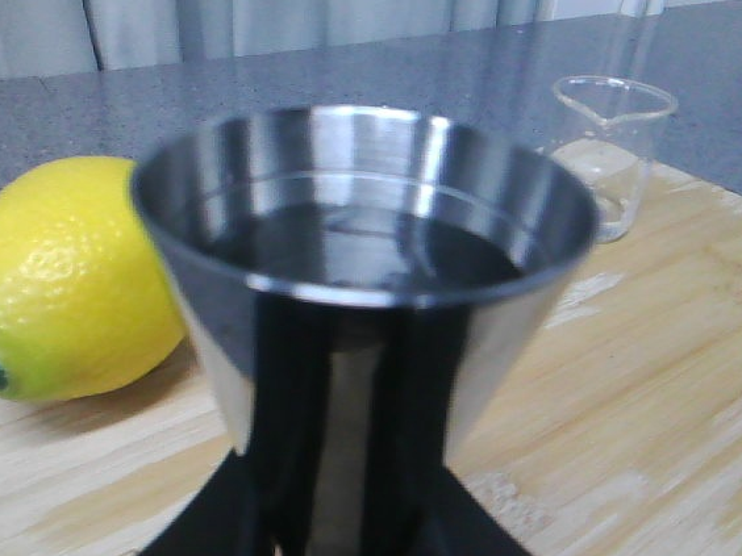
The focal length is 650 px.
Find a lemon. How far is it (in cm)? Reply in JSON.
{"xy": [62, 312], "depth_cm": 16.0}
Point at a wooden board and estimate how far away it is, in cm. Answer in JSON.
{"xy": [609, 455], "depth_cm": 19.0}
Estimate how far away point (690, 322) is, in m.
0.246
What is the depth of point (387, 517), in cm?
7.7
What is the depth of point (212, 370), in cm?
6.9
